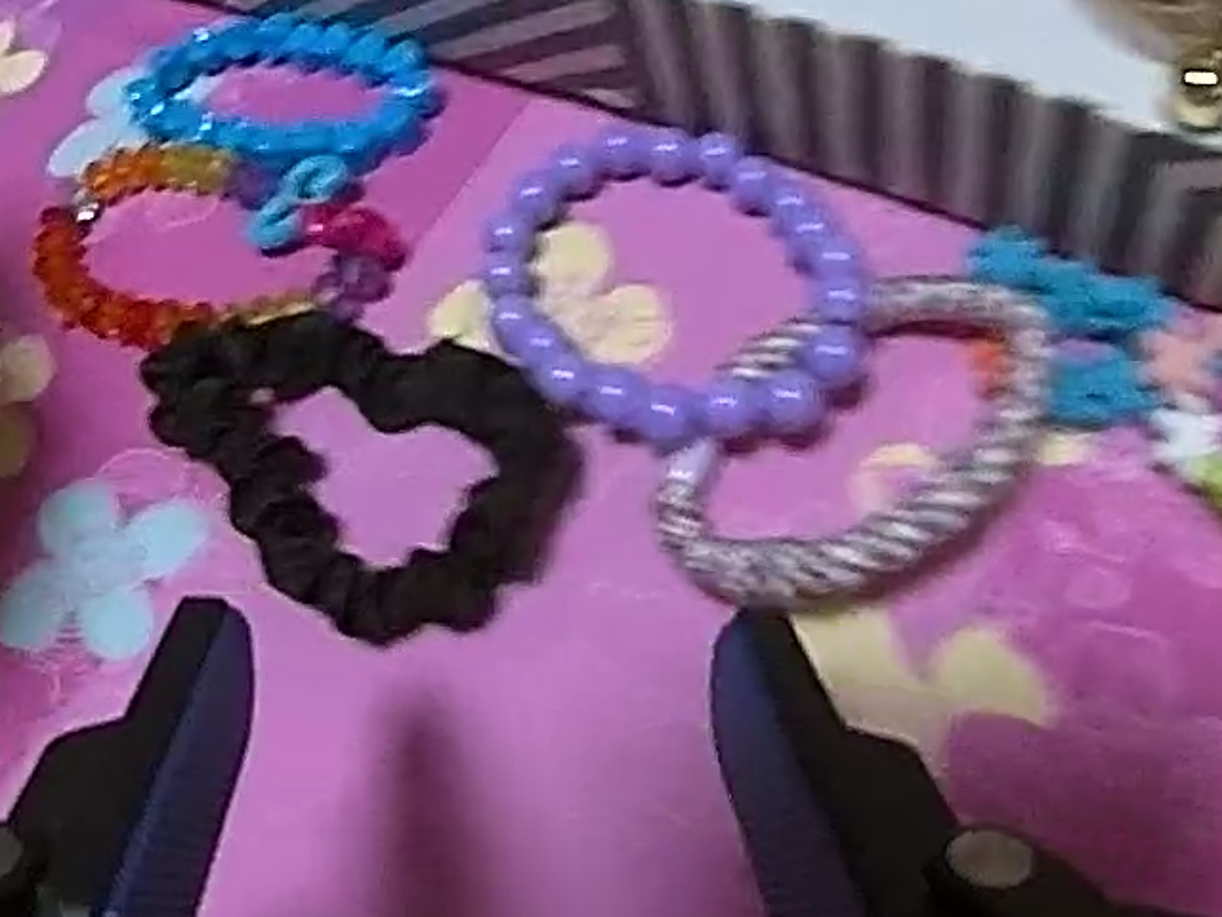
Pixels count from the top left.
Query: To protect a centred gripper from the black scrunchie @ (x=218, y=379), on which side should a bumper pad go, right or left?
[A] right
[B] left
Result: B
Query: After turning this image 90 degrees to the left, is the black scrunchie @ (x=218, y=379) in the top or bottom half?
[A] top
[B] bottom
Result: B
